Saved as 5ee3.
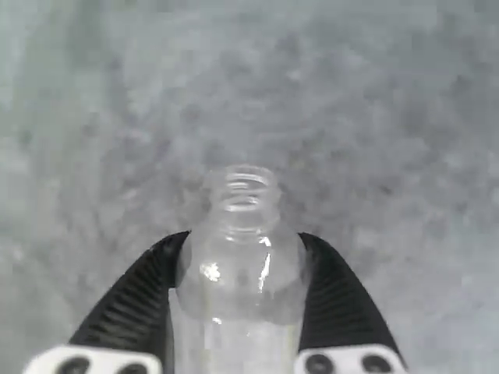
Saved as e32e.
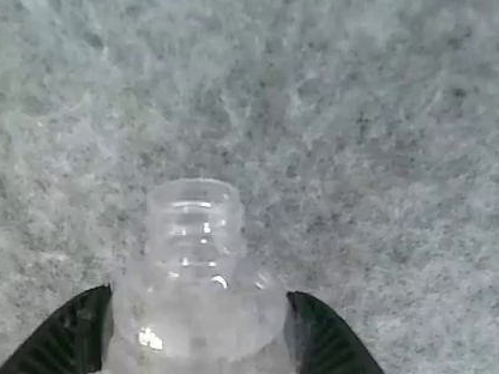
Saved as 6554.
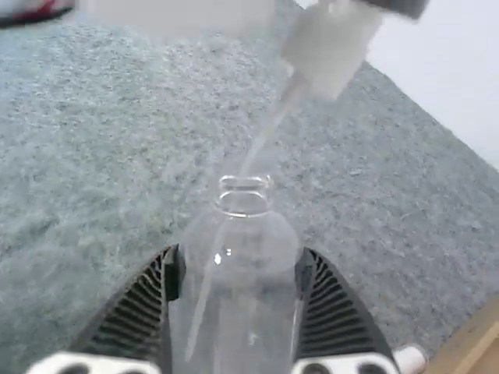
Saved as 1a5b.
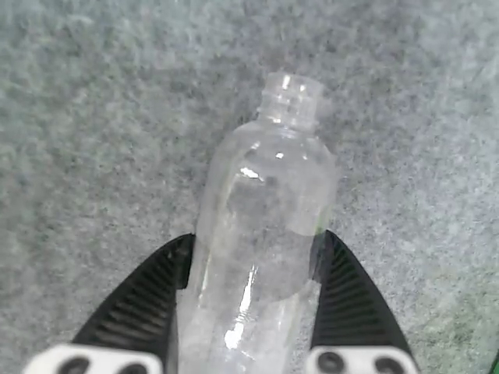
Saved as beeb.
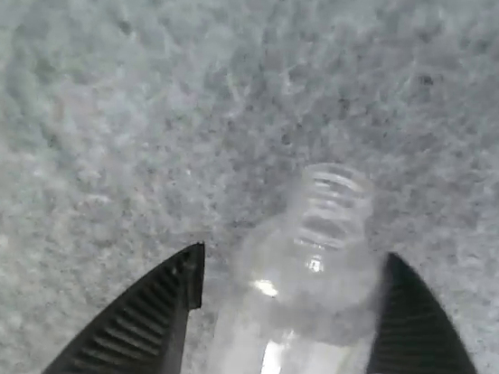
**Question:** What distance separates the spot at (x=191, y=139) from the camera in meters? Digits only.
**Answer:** 0.117

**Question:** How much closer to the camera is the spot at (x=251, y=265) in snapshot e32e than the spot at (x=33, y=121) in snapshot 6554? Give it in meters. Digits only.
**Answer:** 0.169

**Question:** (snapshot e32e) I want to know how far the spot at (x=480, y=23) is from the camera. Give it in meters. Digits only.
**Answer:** 0.116

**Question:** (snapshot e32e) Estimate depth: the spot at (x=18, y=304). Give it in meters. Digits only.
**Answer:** 0.128

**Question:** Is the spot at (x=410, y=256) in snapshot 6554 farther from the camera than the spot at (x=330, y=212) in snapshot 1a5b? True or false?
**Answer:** true

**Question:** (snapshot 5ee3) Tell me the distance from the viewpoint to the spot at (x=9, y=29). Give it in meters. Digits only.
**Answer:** 0.103

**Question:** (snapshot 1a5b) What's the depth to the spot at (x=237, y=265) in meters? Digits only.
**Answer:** 0.133

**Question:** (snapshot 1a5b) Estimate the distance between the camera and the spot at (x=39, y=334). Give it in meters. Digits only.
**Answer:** 0.131

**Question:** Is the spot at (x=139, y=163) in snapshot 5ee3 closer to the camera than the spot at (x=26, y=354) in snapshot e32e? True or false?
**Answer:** false

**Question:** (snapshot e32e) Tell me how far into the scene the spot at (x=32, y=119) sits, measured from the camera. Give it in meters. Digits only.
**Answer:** 0.119

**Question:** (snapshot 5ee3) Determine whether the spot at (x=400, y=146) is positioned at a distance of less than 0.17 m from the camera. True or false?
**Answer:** true

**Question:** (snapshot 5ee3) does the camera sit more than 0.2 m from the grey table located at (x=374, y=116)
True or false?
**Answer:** false

